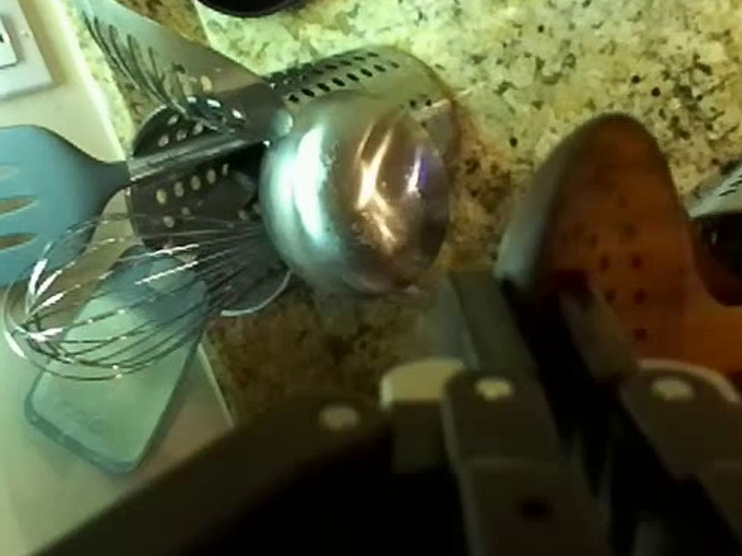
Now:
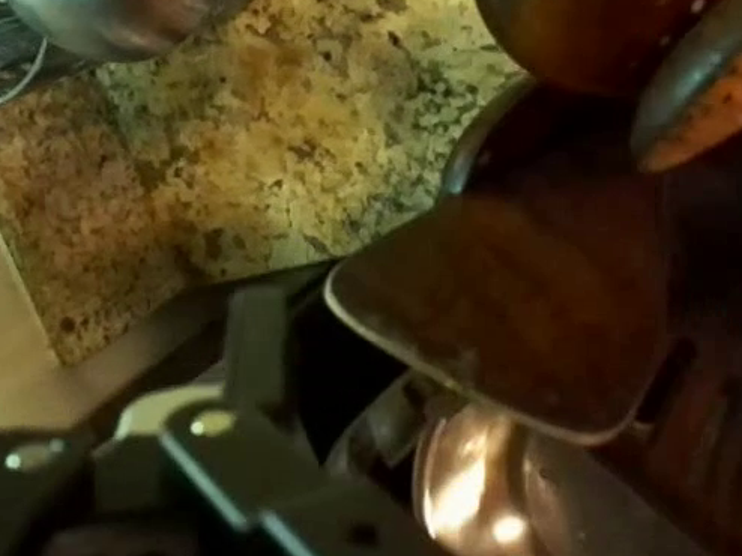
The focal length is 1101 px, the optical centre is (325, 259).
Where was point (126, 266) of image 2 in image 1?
hidden
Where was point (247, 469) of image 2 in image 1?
on the gripper
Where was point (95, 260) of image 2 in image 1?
hidden
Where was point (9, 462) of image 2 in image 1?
on the gripper
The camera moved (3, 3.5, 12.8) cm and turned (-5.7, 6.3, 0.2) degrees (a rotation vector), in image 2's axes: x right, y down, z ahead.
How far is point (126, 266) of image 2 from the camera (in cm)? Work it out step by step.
In image 1: hidden, so can't triangulate
Depth ≈ 65.6 cm
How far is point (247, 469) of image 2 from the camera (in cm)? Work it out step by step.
In image 1: it moves with the camera, so can't triangulate
Depth ≈ 10.9 cm
